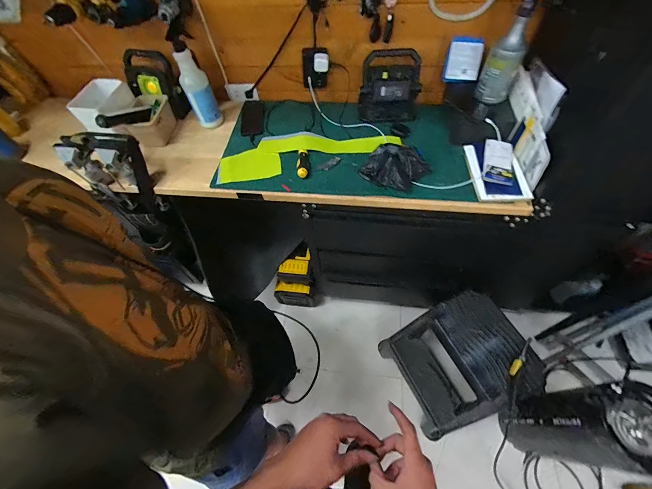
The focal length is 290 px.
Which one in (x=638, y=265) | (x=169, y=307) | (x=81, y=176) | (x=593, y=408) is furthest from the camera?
(x=638, y=265)

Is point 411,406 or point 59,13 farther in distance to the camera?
point 411,406

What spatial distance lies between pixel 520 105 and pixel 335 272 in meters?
0.92

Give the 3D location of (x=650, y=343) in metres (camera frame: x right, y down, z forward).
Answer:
(1.299, 0.396, 1.157)

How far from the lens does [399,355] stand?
130.6cm

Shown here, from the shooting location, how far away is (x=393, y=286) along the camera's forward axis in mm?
1356

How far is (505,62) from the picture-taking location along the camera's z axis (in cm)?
80.5

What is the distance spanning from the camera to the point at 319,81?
1.02 m

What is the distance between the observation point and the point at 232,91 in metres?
1.13

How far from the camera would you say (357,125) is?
1010mm

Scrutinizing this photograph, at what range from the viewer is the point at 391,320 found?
1472mm

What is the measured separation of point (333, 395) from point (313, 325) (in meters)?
0.36

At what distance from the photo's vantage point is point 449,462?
129.7 cm

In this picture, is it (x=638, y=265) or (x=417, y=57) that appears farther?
(x=638, y=265)

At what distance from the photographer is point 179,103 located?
42.42 inches

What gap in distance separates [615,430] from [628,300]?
2.101ft

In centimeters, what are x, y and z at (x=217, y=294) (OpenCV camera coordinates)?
(-49.6, 23.1, 134.9)

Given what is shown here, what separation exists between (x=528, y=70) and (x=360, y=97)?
0.50m

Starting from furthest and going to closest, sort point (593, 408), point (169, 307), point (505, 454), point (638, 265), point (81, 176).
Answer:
point (505, 454)
point (638, 265)
point (81, 176)
point (593, 408)
point (169, 307)

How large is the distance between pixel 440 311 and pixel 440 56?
2.951 feet

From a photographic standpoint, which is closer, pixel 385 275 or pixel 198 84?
pixel 198 84

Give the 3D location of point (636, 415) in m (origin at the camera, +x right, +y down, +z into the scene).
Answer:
(0.807, 0.446, 0.750)

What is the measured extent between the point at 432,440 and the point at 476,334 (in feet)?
1.73
